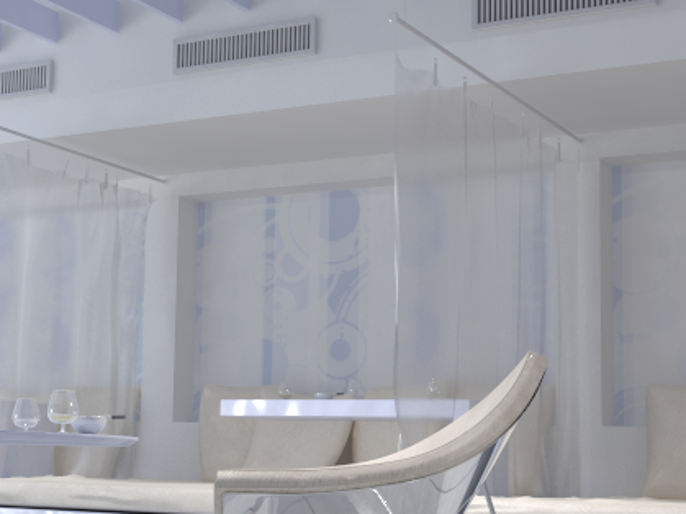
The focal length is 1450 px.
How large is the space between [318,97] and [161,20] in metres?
0.92

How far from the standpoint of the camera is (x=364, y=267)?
7.28 metres

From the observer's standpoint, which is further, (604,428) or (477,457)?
(604,428)

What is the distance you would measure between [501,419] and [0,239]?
3786mm

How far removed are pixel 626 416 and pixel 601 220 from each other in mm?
876

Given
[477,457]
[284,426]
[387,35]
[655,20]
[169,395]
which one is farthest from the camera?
[169,395]

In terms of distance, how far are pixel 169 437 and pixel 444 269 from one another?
270cm

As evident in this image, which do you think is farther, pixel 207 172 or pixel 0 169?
pixel 207 172

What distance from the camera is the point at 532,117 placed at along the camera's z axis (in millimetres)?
6375

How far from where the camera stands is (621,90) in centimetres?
595

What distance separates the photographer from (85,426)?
3111 millimetres

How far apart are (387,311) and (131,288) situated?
1.29 metres

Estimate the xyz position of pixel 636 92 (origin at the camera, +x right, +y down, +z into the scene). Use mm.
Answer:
(1148, -650, 5973)

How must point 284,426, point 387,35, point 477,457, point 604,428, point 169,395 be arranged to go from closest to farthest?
point 477,457
point 387,35
point 604,428
point 284,426
point 169,395

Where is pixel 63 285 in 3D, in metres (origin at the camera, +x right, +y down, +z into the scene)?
(-1.32, 0.13, 6.75)

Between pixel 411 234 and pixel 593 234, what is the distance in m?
1.93

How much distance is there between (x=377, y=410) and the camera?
559cm

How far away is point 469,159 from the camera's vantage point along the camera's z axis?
5426 mm

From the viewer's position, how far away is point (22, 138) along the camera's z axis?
6.83 meters

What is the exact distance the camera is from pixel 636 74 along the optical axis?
5.71m

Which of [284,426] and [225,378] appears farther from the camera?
[225,378]

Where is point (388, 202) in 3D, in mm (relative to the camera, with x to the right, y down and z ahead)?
(220, -270, 7277)

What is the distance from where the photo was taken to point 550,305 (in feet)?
20.3
